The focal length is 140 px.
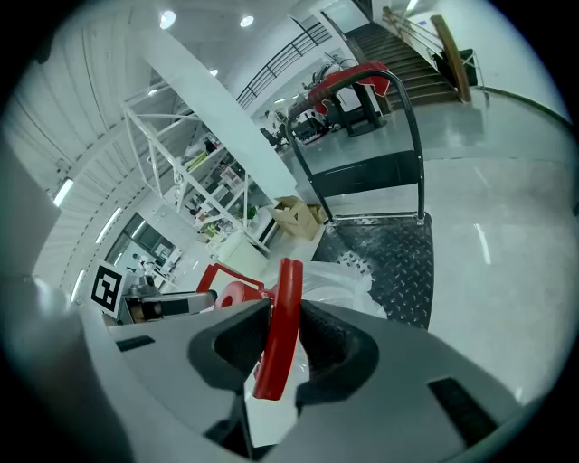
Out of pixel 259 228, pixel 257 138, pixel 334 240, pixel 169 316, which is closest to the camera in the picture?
pixel 169 316

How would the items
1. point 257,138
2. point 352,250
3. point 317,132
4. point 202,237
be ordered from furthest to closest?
point 202,237 > point 317,132 > point 257,138 > point 352,250

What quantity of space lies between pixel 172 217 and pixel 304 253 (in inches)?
215.62

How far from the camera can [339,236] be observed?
30.06 inches

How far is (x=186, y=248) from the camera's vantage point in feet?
15.136

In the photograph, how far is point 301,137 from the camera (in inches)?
105.52

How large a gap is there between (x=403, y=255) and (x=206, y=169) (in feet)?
5.390

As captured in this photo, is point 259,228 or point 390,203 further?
point 259,228

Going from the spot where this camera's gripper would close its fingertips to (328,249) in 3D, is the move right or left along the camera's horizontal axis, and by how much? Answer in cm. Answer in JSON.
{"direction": "right", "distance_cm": 24.5}

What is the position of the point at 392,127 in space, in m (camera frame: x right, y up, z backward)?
(1.206, 1.231, -1.099)

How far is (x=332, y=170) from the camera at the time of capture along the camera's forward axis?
1.894 ft

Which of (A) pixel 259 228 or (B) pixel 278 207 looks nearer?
(B) pixel 278 207

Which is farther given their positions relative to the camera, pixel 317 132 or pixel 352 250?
pixel 317 132

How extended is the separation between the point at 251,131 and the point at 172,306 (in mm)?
1270

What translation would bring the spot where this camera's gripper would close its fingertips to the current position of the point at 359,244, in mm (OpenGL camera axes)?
(378, -2, -547)

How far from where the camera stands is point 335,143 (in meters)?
1.749

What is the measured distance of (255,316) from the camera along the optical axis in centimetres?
8.6

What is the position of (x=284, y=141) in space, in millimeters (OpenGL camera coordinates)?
(-115, 3973, -5218)

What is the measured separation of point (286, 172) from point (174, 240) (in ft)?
17.458

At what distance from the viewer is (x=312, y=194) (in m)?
1.217

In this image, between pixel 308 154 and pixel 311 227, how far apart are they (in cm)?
173.7

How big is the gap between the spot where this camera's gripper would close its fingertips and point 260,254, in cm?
117.2

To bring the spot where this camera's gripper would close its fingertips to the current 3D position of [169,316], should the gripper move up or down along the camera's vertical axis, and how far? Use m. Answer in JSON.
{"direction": "down", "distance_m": 0.068}

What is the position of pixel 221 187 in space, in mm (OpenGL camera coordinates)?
(-595, 419, -1131)

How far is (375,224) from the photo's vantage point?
65.5cm

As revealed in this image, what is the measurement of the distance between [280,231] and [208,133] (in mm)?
1241

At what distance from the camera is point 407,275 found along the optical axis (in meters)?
0.429
